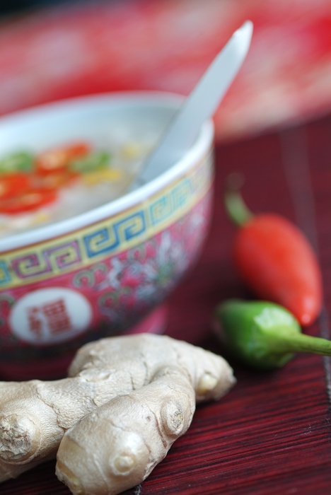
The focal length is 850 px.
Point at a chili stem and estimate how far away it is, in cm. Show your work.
Location: (237, 208)
Edges: (228, 190), (245, 223)
Span in pixels = √((245 - 228)² + (223 - 190)²) = 37 px
Real span ≈ 1.6 cm
Distance from the camera = focal length · real span / span in pixels = 850 · 1.6 / 37 = 36.8 cm
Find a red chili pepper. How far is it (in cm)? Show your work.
Location: (276, 259)
Edges: (226, 193), (317, 316)
Span in pixels = √((317 - 226)² + (316 - 193)²) = 153 px
Real span ≈ 6.1 cm
Distance from the camera = focal length · real span / span in pixels = 850 · 6.1 / 153 = 33.9 cm
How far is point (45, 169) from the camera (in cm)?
35.7
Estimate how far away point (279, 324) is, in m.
0.290
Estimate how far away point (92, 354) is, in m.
0.280
